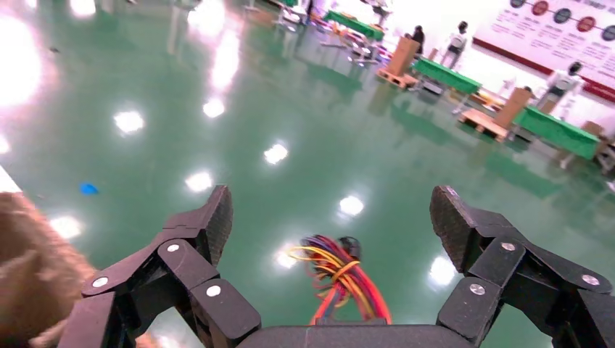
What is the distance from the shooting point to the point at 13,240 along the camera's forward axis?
11.99 inches

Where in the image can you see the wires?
(341,272)

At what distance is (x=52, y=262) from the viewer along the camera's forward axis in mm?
292
